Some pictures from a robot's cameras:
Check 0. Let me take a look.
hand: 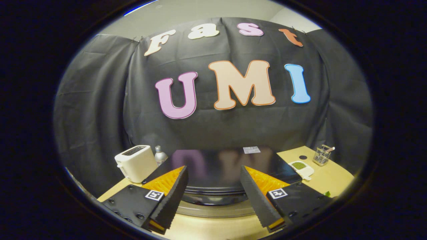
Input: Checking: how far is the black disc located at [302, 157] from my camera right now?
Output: 45.7 cm.
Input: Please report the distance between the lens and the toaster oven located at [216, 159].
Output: 27.3 cm.
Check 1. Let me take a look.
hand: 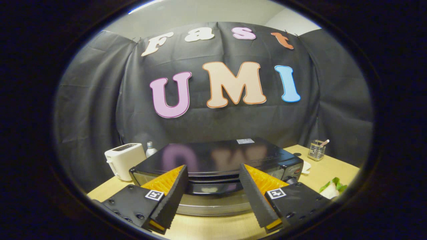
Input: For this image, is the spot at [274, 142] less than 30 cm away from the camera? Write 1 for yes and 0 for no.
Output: 0
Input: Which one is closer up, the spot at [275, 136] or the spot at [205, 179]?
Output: The spot at [205, 179].
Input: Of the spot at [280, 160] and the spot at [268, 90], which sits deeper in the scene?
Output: The spot at [268, 90].
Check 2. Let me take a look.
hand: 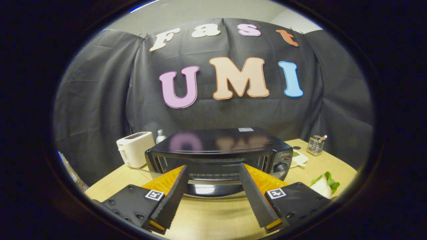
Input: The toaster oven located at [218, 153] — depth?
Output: 18.5 cm.
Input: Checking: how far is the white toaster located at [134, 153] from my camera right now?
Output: 38.7 cm.
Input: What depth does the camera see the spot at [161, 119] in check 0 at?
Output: 62.5 cm.
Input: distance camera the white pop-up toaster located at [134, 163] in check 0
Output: 36.2 cm.
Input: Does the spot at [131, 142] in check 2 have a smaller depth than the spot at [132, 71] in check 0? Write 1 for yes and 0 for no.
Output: 1
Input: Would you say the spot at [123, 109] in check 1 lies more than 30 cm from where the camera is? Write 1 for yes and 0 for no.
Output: 1
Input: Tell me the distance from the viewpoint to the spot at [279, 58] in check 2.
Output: 54.9 cm.
